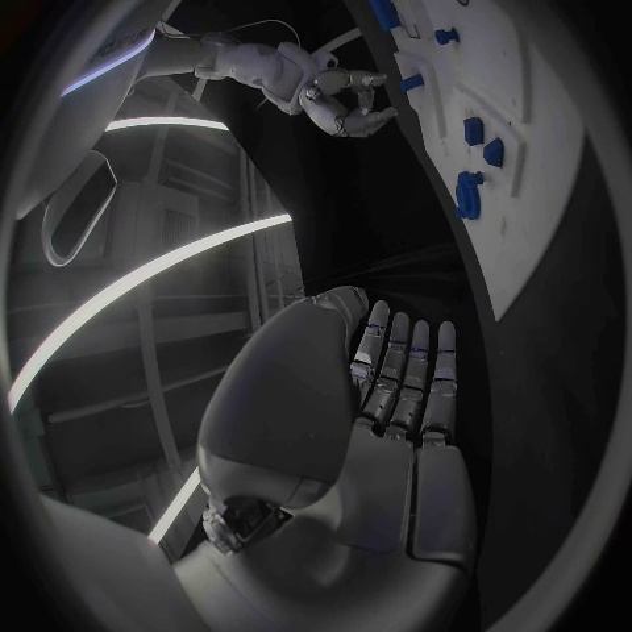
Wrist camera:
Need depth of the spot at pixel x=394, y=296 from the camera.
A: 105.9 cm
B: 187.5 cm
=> A: 105.9 cm
